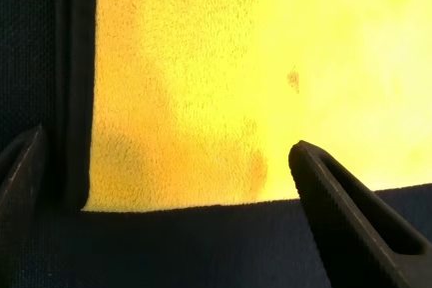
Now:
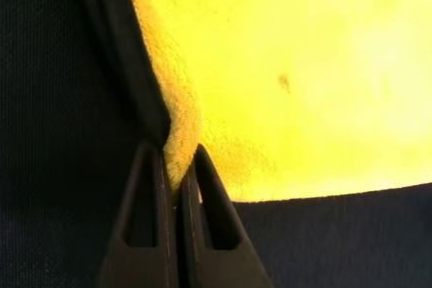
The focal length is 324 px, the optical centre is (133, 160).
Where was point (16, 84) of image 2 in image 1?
[18, 81]
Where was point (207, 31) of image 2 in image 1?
[218, 26]
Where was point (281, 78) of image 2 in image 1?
[291, 77]
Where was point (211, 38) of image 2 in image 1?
[222, 34]
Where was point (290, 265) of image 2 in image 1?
[296, 267]
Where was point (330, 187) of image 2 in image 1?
hidden
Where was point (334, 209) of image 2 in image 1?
hidden
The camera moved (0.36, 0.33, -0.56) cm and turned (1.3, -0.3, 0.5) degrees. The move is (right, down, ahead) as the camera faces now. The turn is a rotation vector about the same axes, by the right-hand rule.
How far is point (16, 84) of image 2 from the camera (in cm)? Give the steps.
Match in image 1: (18, 81)
Lens distortion: small
Without the rotation = (18, 81) rotated by (-1.3, 0.3, -0.5) degrees = (20, 90)
Disparity in y = 90 - 84 = 6 px, too small to triangulate
Estimated depth ≈ 12.4 cm
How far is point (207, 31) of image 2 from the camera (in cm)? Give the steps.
Match in image 1: (218, 26)
Lens distortion: small
Without the rotation = (218, 26) rotated by (-1.3, 0.3, -0.5) degrees = (218, 34)
Disparity in x = 218 - 207 = 11 px
Pixels from centre = 218 - 133 = 85 px
Depth = (focal length × move right - pixels from centre × move ahead) / disparity = (324 × 0.36 - 85 × (-0.56)) / 11 = (116.64 - (-47.6)) / 11 = 164.24 / 11 = 14.9 cm
